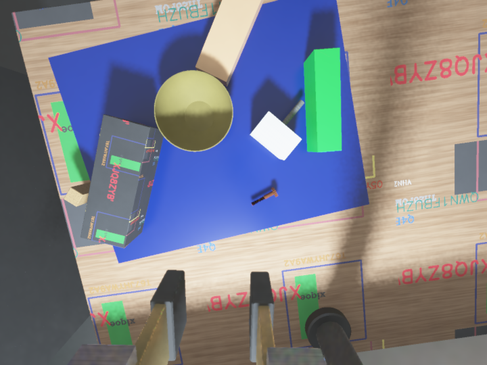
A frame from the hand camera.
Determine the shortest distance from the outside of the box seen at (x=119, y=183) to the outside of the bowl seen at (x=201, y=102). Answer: 0.6 centimetres
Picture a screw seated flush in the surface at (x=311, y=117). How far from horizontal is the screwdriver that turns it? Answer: 0 degrees
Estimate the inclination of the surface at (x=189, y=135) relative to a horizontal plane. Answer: 41 degrees
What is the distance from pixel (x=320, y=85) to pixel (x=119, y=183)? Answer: 34.7 centimetres
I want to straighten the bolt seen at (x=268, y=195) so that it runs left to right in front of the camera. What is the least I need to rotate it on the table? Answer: 29 degrees
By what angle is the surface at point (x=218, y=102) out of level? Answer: 44 degrees
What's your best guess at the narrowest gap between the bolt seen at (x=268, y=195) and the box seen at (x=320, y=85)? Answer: 9.1 centimetres
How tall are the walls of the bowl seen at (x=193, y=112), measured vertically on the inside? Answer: 5.4 centimetres
